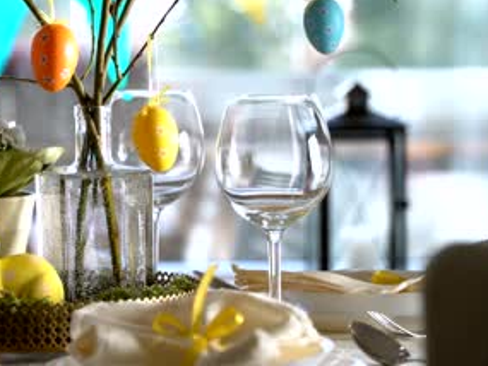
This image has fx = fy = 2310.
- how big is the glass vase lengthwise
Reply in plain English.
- 0.16 metres or so.
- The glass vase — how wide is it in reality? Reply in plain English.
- It measures about 0.10 metres.
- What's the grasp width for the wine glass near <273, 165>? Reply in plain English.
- Something like 0.09 metres.
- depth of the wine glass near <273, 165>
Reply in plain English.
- Looks like 1.87 metres.
